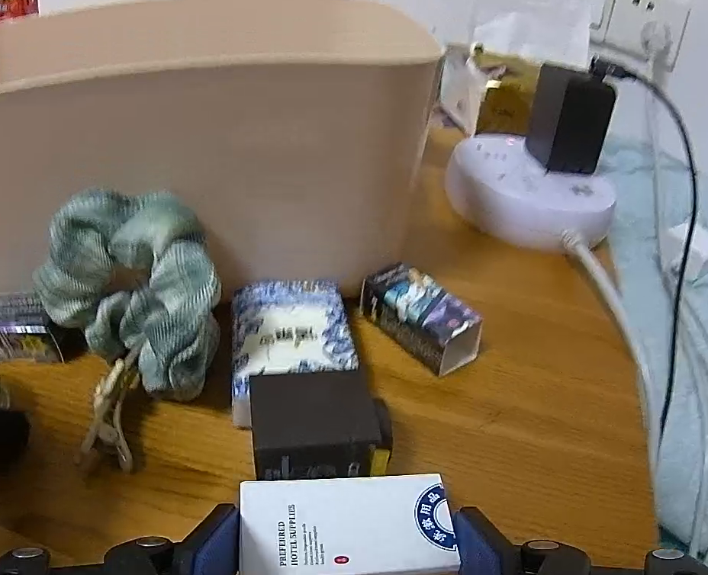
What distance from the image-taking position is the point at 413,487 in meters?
0.144

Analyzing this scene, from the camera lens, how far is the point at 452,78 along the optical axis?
1.666 ft

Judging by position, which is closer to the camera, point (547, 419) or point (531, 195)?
point (547, 419)

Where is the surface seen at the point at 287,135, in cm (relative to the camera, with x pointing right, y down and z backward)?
(-2.4, -5.6, -20.3)

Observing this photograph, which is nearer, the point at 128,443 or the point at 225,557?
the point at 225,557

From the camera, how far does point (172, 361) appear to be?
7.15 inches

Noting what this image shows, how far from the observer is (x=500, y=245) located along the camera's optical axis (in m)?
0.333

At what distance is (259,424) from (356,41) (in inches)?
10.91

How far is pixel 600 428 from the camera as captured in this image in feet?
0.733

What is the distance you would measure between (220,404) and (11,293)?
113 millimetres

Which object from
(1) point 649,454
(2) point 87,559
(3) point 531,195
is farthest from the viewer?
(3) point 531,195

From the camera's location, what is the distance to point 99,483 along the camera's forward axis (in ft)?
0.596

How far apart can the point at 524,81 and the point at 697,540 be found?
1.256 ft

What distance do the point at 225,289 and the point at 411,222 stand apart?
0.138 meters

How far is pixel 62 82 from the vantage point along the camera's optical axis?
0.170 meters

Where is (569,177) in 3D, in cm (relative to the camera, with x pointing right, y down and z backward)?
(14.1, -7.7, -35.6)

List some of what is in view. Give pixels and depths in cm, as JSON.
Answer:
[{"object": "white power strip", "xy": [531, 194], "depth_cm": 32.8}, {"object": "black adapter", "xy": [574, 114], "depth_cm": 33.2}, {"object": "brown block", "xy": [316, 432], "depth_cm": 17.1}, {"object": "white card box", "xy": [346, 534], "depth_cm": 13.4}, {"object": "blue-and-white tissue pack", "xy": [293, 330], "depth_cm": 22.0}, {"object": "small dark printed box", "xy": [419, 317], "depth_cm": 23.3}]

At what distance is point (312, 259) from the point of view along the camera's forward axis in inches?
9.60
